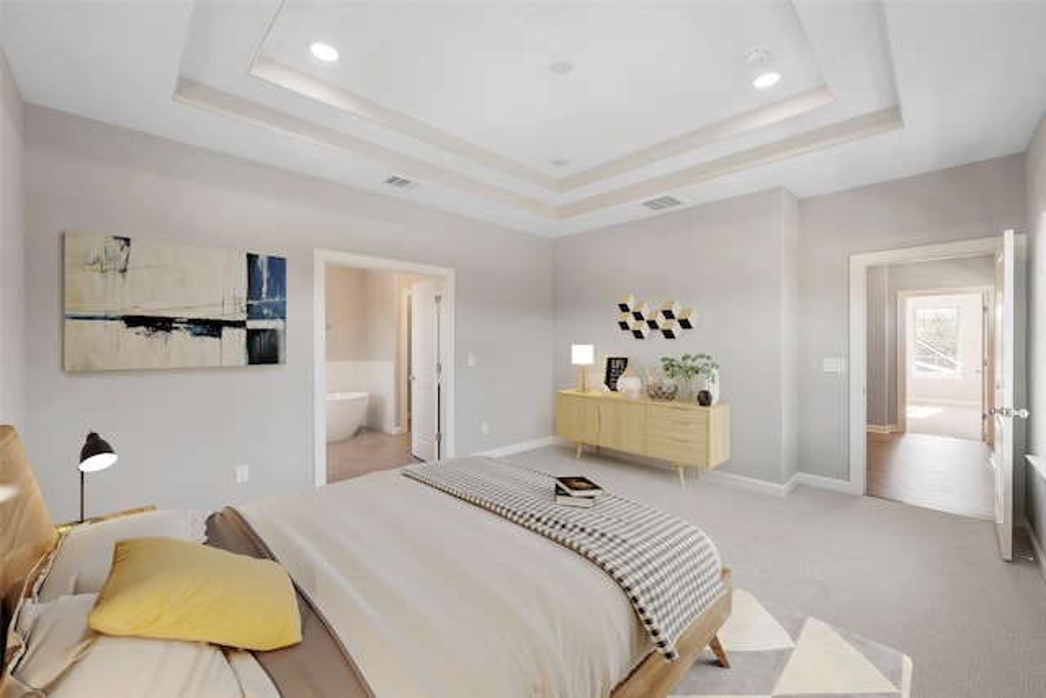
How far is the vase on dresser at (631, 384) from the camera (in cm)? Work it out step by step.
Opposite edges: (631, 365), (631, 398)
Physical size ≈ 33.7 cm
Apparent size = 398 − 365 = 33 px
Focal length ≈ 460 px
Distance from the camera = focal length × physical size / apparent size = 460 × 33.7 / 33 = 469.8 cm
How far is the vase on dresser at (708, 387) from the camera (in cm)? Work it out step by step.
Opposite edges: (711, 368), (711, 405)
Physical size ≈ 33.8 cm
Apparent size = 405 − 368 = 37 px
Distance from the camera = focal length × physical size / apparent size = 460 × 33.8 / 37 = 420.2 cm
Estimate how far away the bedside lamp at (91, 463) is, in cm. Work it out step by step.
Opposite edges: (110, 443), (79, 522)
Physical size ≈ 32.1 cm
Apparent size = √((110 − 79)² + (522 − 443)²) = 85 px
Distance from the camera = focal length × physical size / apparent size = 460 × 32.1 / 85 = 173.7 cm
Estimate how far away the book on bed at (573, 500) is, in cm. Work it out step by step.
Opposite edges: (553, 492), (594, 505)
Physical size ≈ 18.6 cm
Apparent size = √((594 − 553)² + (505 − 492)²) = 43 px
Distance from the camera = focal length × physical size / apparent size = 460 × 18.6 / 43 = 199.0 cm
